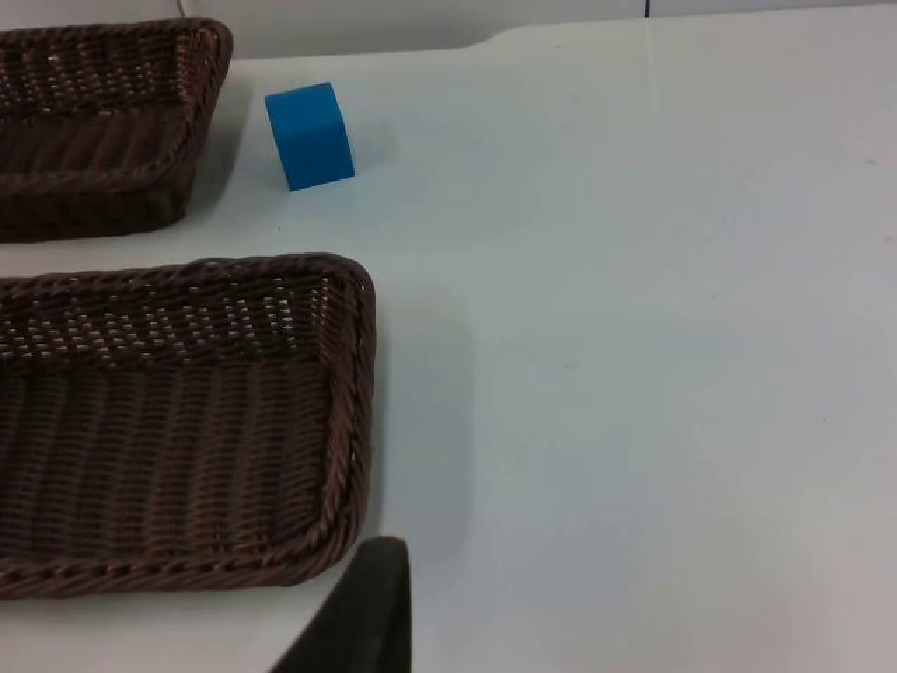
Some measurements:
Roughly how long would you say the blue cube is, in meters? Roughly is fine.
0.07 m.
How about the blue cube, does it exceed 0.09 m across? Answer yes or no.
No.
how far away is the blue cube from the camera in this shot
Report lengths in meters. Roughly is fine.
0.59 m.
